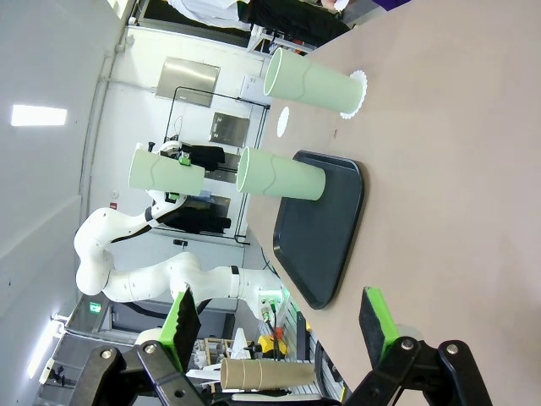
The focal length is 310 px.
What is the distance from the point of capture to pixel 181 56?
12.434ft

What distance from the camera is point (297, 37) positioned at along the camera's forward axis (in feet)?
7.34

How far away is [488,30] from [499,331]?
309 millimetres

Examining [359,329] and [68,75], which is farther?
[68,75]

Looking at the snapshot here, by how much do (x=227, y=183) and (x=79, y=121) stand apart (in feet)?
7.27

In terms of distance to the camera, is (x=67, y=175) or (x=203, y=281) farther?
(x=67, y=175)

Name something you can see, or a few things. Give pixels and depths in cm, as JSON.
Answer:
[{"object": "bright ceiling panel", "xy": [38, 115], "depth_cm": 208.6}]

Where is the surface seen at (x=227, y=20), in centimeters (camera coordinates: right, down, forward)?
(-38.8, -158.9, 220.7)

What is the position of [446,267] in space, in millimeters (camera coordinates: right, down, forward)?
(180, 59, 282)

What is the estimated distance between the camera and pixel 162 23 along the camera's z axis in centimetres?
366.2

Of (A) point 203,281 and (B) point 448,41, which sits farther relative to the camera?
(A) point 203,281

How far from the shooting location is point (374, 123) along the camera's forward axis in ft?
1.48

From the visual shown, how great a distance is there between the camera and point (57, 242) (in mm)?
2959

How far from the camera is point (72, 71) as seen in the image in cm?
251.1

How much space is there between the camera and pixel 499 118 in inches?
9.17

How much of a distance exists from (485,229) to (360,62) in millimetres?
402

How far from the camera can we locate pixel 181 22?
3730 mm

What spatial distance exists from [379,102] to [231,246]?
4173 mm
